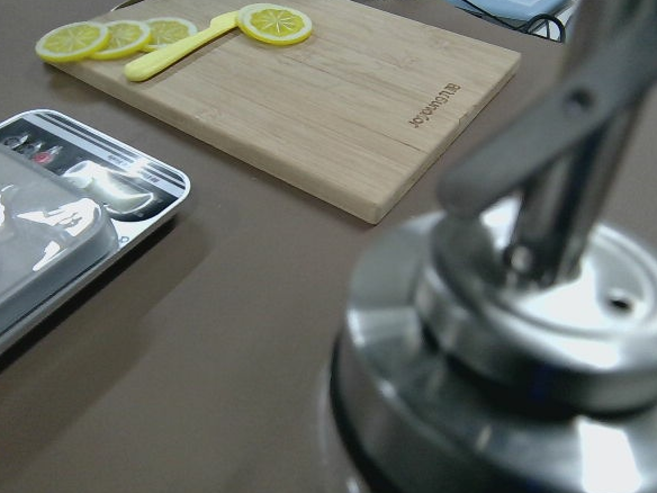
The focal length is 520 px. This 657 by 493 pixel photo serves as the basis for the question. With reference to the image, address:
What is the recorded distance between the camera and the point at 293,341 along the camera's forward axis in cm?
25.7

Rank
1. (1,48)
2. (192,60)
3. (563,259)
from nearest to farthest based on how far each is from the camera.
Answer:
(563,259), (192,60), (1,48)

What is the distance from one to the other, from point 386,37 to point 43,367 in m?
0.364

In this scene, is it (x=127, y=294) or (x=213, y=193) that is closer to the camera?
(x=127, y=294)

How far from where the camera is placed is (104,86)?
1.301 feet

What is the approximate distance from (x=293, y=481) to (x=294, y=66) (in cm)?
30.8

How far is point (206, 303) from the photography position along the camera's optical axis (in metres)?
0.271

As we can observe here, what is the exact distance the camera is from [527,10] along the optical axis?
2.336ft

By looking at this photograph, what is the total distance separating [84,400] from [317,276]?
0.127 m

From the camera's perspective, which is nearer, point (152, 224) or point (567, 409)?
point (567, 409)

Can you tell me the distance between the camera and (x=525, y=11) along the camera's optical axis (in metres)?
0.709

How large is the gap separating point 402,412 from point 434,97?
0.298 m

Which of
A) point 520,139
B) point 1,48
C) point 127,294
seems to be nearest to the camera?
point 520,139

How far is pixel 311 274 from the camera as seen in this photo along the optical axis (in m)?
0.287

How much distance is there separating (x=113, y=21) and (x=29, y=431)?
34.8cm

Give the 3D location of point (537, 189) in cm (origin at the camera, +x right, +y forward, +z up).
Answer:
(5.3, 13.3, 1.5)

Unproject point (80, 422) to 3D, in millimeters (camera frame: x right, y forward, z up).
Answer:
(-107, 226, -76)

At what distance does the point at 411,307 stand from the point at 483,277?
0.024 metres

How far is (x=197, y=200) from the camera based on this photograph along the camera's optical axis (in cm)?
32.5

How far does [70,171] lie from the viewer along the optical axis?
1.004 ft

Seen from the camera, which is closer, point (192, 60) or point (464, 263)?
point (464, 263)

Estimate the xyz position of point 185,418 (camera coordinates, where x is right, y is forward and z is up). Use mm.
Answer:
(-63, 229, -75)

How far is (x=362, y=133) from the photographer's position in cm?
35.2
